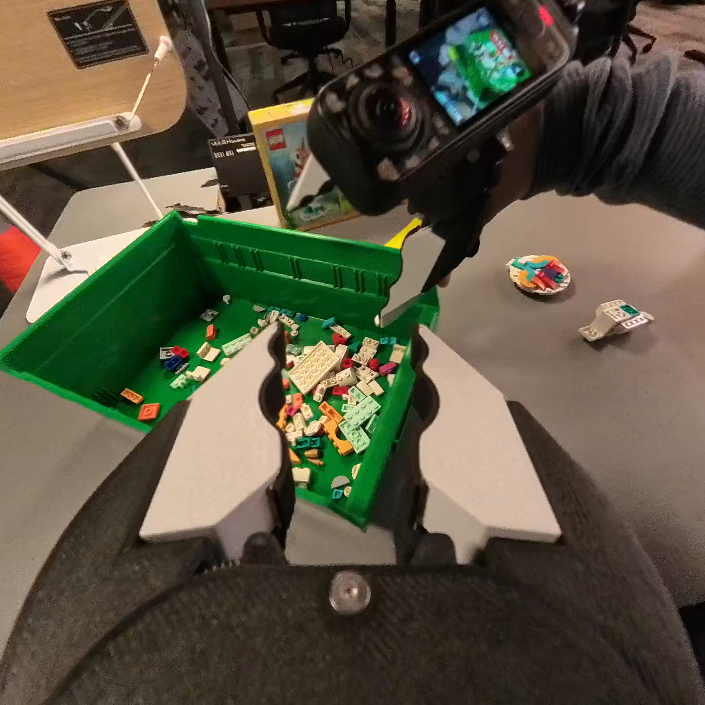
dist the wooden stand at (37, 45) to the surface at (105, 2)? Reply in plain English. The wooden stand at (37, 45) and the surface at (105, 2) are 7.3 cm apart.
Is the wooden stand at (37, 45) more than 14 cm from where the picture was taken? yes
If I'm looking through this camera, how far away is the surface at (284, 491)? Reply in plain English. The scene depth at the surface at (284, 491) is 7.1 cm.
What's the camera's distance to the toy-set box at (290, 167)? Reply in plain English. The z-distance from the camera to the toy-set box at (290, 167) is 42.9 cm.
Give me the depth of the green plastic bin at (103, 325). Reply in plain English. In this image, the depth of the green plastic bin at (103, 325) is roughly 31.7 cm.
Distance of the surface at (284, 491) relative to the green plastic bin at (103, 325)? Reply in plain English. Measured in 3D, the distance from the green plastic bin at (103, 325) to the surface at (284, 491) is 33.3 cm.
Looking at this photo, what's the depth of the surface at (87, 133)? Reply in plain English. The estimated depth of the surface at (87, 133) from the camera is 34.1 cm.
